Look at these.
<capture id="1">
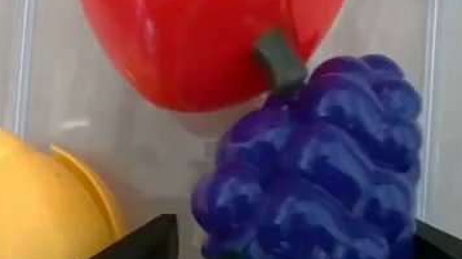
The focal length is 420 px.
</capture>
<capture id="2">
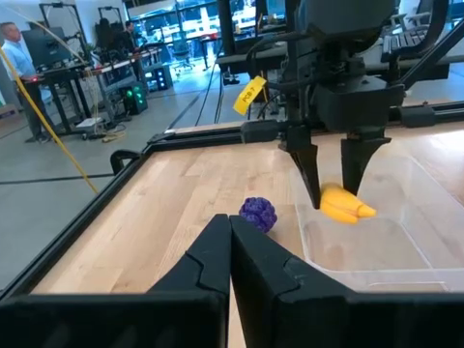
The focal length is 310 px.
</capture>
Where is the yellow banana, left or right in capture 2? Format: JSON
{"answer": "right"}

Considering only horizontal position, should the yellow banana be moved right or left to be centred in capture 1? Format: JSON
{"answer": "right"}

